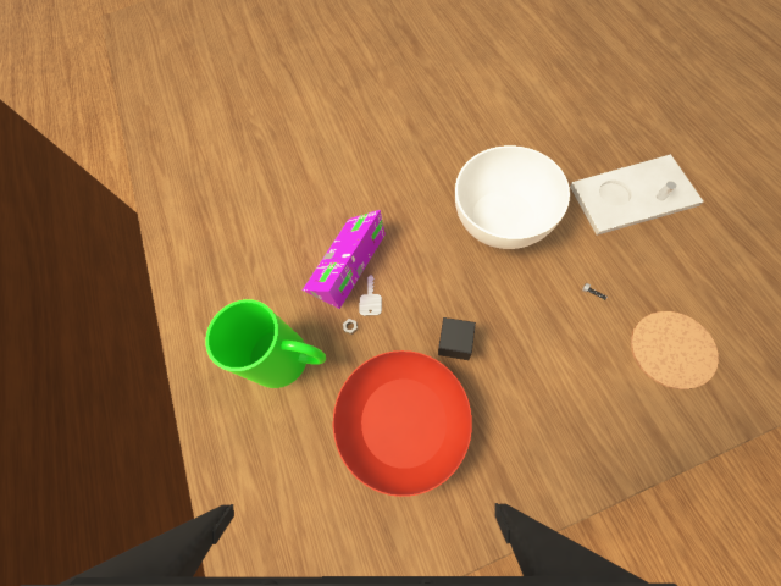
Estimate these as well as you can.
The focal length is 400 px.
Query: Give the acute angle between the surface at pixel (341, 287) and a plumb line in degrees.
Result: 0°.
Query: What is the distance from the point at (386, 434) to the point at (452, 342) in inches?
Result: 4.9 inches.
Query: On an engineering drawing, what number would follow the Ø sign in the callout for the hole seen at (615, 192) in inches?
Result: 1.6 inches.
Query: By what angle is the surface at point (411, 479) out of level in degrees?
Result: 48°.
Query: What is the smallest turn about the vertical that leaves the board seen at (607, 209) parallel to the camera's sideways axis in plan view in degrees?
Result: 15°.
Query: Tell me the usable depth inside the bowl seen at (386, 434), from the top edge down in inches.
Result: 1.6 inches.
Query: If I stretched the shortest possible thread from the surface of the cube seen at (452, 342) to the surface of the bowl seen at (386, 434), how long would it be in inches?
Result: 0.6 inches.
